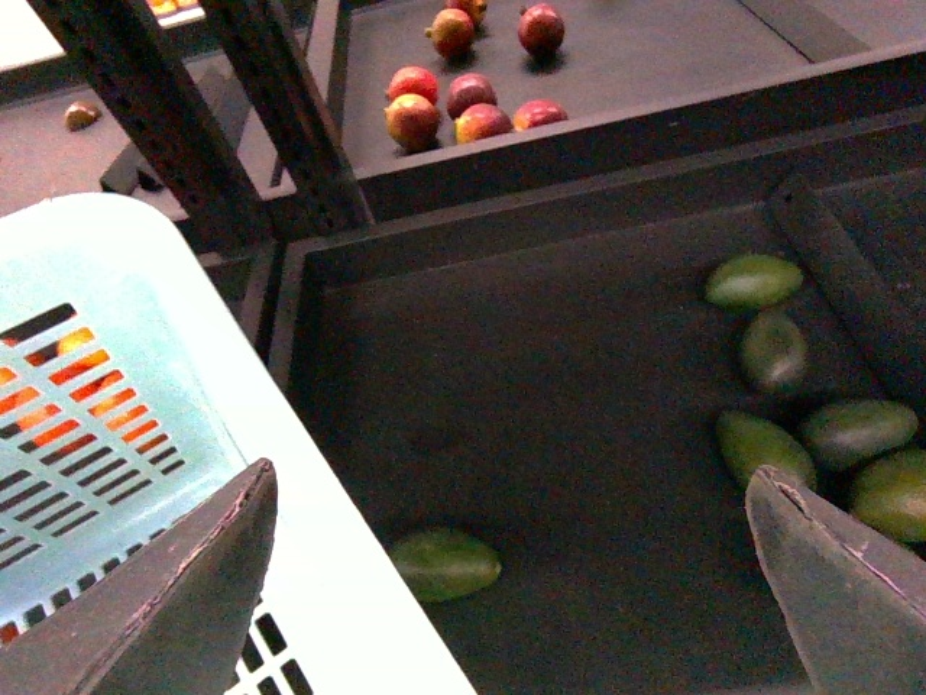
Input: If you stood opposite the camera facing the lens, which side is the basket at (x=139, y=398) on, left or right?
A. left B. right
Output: B. right
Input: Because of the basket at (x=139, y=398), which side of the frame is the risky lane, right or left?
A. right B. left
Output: B. left
